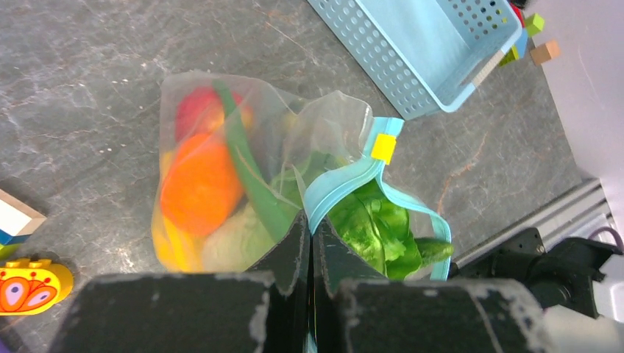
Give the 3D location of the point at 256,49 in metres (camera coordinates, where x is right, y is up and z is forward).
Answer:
(-0.076, 0.160, 0.396)

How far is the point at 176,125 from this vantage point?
1.156 ft

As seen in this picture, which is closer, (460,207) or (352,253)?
(352,253)

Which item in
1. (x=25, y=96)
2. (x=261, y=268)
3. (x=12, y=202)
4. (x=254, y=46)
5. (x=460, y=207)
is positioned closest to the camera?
(x=261, y=268)

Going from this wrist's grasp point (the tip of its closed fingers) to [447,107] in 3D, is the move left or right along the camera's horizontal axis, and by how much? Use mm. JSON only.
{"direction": "right", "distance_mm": 160}

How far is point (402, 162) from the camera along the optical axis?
454 millimetres

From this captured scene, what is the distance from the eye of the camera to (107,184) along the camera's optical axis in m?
0.326

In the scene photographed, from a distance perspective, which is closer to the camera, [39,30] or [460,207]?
[39,30]

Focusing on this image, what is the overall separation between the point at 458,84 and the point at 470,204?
0.184 meters

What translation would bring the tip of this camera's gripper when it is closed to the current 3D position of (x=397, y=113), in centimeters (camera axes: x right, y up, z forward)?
(11.8, 11.1, 31.0)

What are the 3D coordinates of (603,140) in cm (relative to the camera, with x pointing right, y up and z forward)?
(51.5, 6.7, 56.6)

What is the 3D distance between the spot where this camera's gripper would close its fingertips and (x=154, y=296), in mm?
118

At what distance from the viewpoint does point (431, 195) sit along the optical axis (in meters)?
0.467

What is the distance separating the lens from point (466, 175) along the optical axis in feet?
1.620

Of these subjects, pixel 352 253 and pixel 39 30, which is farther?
pixel 39 30

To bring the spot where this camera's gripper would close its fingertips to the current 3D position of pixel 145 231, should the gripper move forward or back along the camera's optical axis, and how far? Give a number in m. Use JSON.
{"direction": "forward", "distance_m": 0.185}

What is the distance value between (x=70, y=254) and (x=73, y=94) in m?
0.162

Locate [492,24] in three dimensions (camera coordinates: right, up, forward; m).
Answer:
(0.266, 0.232, 0.479)

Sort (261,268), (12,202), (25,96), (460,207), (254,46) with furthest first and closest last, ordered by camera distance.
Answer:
(460,207) → (254,46) → (25,96) → (12,202) → (261,268)

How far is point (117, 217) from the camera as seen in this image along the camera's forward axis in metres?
0.327

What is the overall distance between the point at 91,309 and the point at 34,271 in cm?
33.7

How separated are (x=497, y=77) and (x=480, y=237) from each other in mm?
275

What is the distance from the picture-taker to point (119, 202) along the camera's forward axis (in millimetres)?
329

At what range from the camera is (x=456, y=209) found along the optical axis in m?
0.480

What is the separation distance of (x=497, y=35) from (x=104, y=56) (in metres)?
0.526

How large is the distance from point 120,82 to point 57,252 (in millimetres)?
183

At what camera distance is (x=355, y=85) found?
440mm
